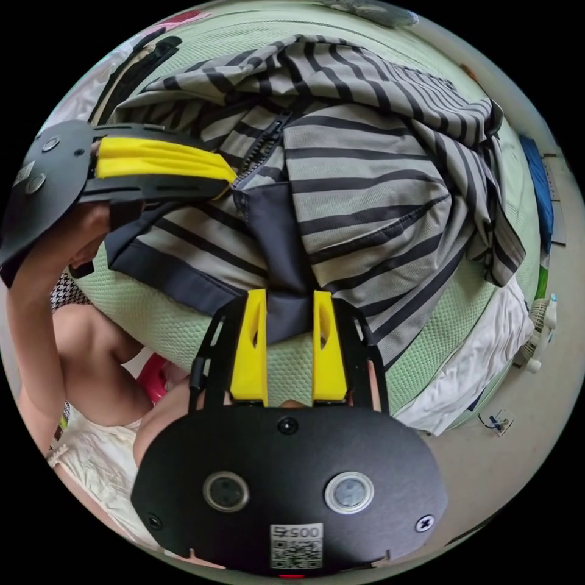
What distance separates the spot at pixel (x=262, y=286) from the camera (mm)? Depth: 145 millimeters.
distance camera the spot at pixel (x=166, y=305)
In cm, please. About 14.1 centimeters.
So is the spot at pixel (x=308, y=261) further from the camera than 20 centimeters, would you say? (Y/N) N
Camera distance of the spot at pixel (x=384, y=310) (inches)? Maybe 5.6 inches.
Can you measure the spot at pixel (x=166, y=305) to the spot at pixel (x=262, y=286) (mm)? 101 millimeters
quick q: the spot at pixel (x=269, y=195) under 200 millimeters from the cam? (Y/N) Y
